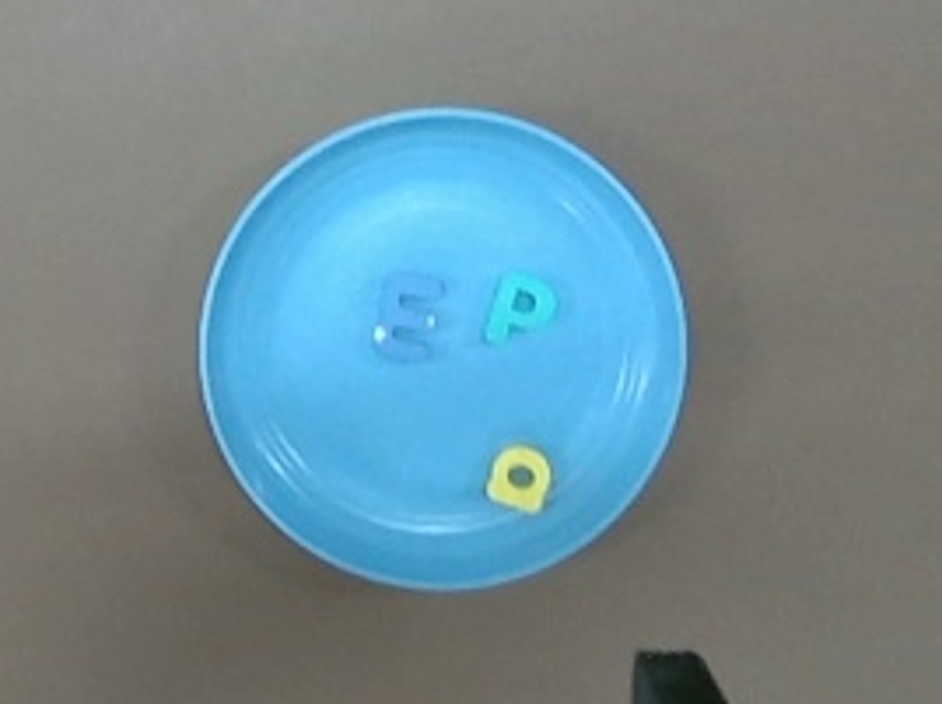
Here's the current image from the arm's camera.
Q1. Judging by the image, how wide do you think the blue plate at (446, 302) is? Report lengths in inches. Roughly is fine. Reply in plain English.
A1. The blue plate at (446, 302) is roughly 8 inches across.

